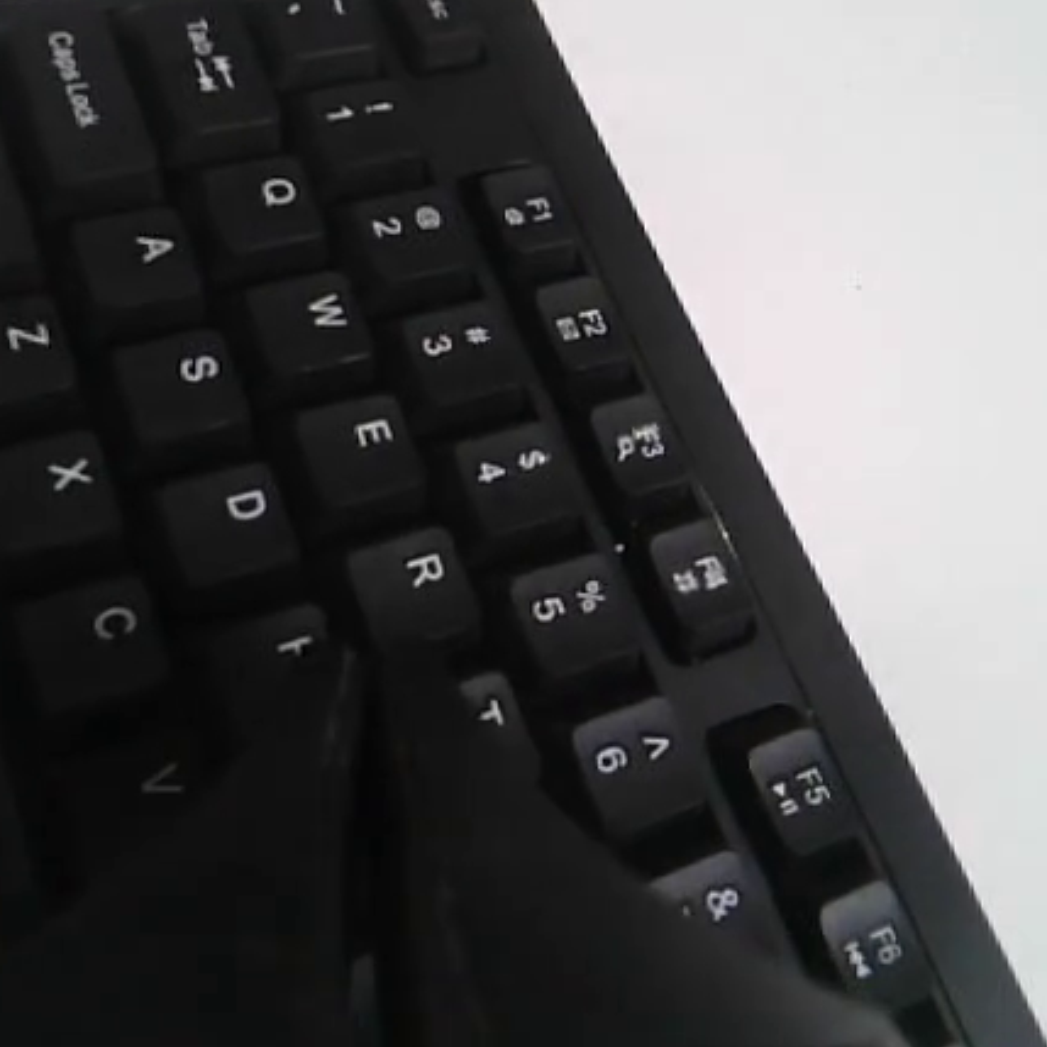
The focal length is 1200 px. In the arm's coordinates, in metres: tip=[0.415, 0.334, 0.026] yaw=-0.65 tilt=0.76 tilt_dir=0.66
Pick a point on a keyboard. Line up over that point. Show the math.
Keyboard: at (79, 357)
Where the gripper would land: (325, 807)
Gap right in the image ≈ -0.031 m
Gap up in the image ≈ 0.054 m
Image right, in the arm's axes = (cos(yaw), sin(yaw)) = (cos(-0.65), sin(-0.65)) = (0.796, -0.605)
Image up, in the arm's axes = (-sin(yaw), cos(yaw)) = (0.605, 0.796)
Move = gap right × image right + gap up × image up = -0.031 × (0.796, -0.605) + 0.054 × (0.605, 0.796) = (0.008, 0.062) m
Goal = tip + move = (0.415, 0.334) + (0.008, 0.062) = (0.423, 0.396) m
Distance to move = √(0.008² + 0.062²) = 0.063 m
Already lined up (within 0.02 m)? 0.063 ≥ 0.02, so no
